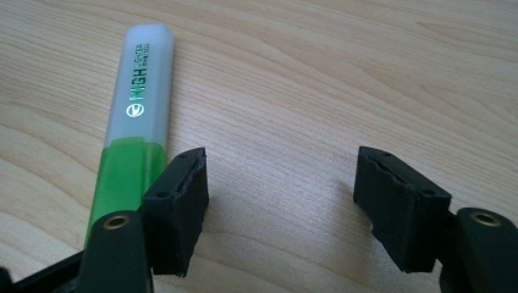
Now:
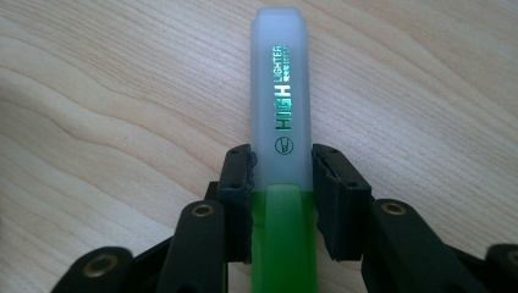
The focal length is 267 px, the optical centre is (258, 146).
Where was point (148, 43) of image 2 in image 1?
[30, 62]
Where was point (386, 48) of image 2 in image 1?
[240, 49]
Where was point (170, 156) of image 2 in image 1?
[24, 147]
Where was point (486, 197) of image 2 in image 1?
[332, 149]
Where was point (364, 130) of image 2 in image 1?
[217, 107]
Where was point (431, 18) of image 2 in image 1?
[278, 28]
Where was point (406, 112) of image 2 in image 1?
[256, 91]
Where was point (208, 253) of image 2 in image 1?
on the gripper
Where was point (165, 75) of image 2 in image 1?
[39, 83]
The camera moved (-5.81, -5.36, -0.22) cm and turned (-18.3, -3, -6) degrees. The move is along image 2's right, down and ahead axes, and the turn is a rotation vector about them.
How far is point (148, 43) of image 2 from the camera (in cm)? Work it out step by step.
Match in image 1: (30, 62)
Lens distortion: small
Corrected for the turn = (30, 62) rotated by (18.3, 3, 6) degrees = (30, -67)
Parallax in x = 30 − 148 = -118 px
Pixels from centre = 30 − 258 = -228 px
Depth = (focal length × move right − pixels from centre × move ahead) ÷ parallax = (267 × (-5.81) − (-228) × (-0.22)) ÷ (-118) = (-1551.27 − 50.16) ÷ (-118) = -1601.43 ÷ (-118) = 13.6 cm
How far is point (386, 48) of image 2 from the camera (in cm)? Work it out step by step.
Match in image 1: (240, 49)
Lens distortion: small
Corrected for the turn = (240, 49) rotated by (18.3, 3, 6) degrees = (269, -65)
Parallax in x = 269 − 386 = -117 px
Pixels from centre = 269 − 258 = 11 px
Depth = (focal length × move right − pixels from centre × move ahead) ÷ parallax = (267 × (-5.81) − 11 × (-0.22)) ÷ (-117) = (-1551.27 − (-2.42)) ÷ (-117) = -1548.85 ÷ (-117) = 13.2 cm
